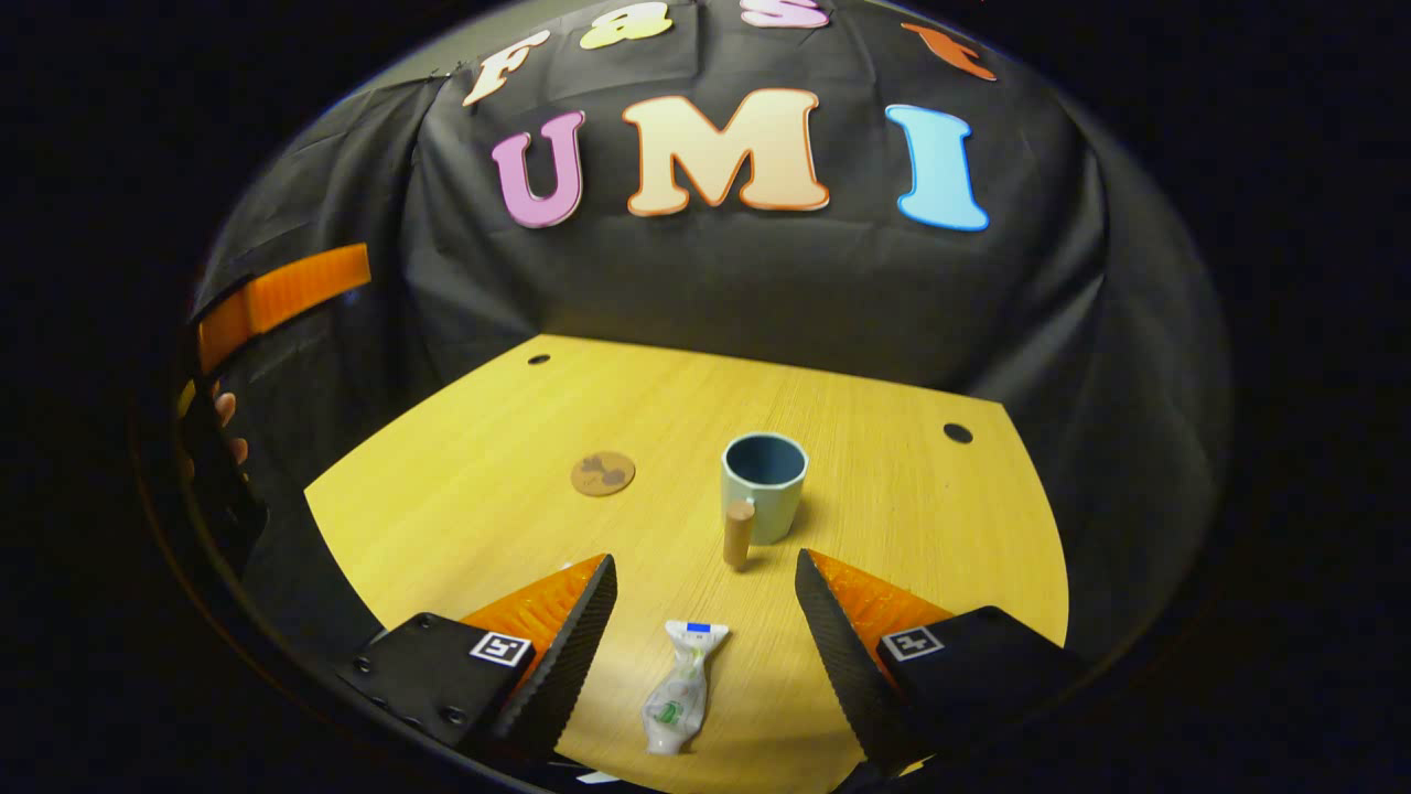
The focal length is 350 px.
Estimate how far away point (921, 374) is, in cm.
58.5
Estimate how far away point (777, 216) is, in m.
0.509
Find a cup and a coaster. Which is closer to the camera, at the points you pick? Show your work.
Cup: at (762, 459), depth ≈ 35.1 cm
Coaster: at (600, 475), depth ≈ 42.0 cm
Compare the depths: 35.1 < 42.0
Answer: cup
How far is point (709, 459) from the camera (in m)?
0.451
